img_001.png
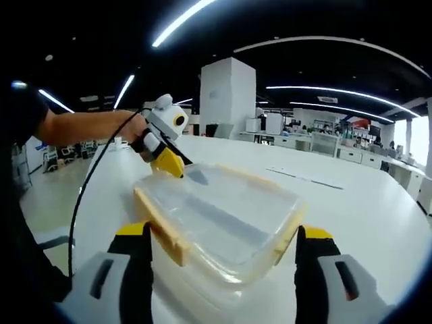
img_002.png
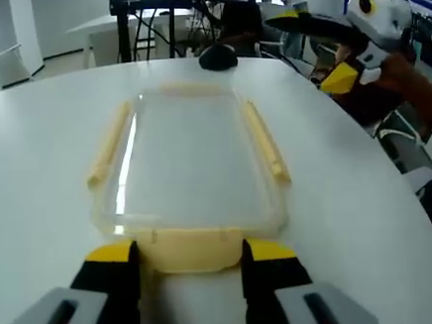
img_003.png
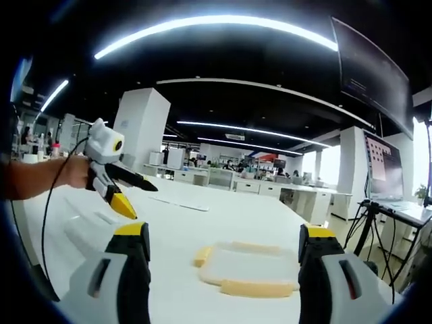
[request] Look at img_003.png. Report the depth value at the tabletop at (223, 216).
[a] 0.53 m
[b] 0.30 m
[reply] a
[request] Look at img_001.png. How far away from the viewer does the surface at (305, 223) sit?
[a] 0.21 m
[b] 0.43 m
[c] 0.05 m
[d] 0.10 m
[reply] a
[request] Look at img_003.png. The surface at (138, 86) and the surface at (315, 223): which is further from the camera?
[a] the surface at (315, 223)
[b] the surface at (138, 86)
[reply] b
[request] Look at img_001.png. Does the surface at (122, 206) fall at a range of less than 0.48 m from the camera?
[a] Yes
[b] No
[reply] a
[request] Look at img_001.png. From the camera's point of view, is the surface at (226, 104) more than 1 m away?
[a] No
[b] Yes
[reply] b
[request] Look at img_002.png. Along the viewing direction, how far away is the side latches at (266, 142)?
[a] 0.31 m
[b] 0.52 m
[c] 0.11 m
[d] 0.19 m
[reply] d
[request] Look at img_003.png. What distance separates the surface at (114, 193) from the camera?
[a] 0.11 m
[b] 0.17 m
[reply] b
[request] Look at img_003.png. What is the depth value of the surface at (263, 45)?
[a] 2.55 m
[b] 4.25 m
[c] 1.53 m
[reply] c
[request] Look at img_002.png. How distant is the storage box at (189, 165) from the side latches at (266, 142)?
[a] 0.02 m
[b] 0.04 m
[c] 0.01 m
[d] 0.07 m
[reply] d
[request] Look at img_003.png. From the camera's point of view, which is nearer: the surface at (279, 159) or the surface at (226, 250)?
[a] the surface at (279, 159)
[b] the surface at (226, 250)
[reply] b
